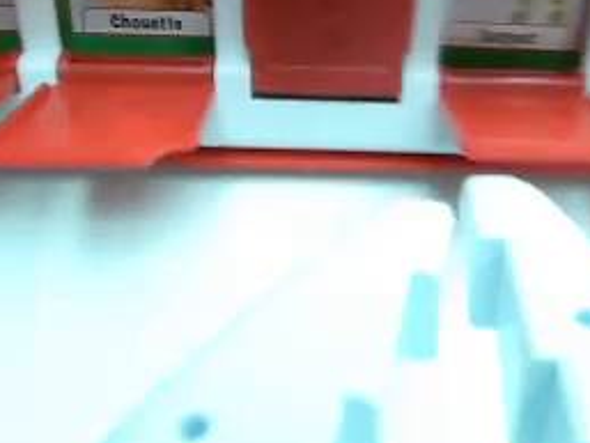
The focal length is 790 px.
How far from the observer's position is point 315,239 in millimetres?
149

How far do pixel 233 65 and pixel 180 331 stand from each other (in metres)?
0.05

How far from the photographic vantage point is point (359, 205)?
0.491 feet

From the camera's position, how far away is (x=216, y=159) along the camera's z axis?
151mm

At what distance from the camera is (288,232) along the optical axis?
149 millimetres

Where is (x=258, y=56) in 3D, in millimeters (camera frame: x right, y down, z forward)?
(-6, -28, 135)

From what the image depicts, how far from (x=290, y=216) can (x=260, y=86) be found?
2.7cm

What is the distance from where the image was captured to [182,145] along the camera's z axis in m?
0.11

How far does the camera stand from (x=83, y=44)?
13.8cm

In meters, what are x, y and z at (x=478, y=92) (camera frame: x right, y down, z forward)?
(0.030, -0.021, 0.128)

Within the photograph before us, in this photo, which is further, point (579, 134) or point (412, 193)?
point (412, 193)

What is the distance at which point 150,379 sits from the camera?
14.6cm

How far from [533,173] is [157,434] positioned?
106 millimetres

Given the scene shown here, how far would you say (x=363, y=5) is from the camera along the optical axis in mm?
128

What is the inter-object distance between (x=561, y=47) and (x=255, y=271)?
0.07 metres

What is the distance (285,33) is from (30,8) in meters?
0.04

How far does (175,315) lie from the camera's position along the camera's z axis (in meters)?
0.15

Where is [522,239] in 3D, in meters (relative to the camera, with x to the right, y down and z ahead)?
(0.024, 0.002, 0.082)
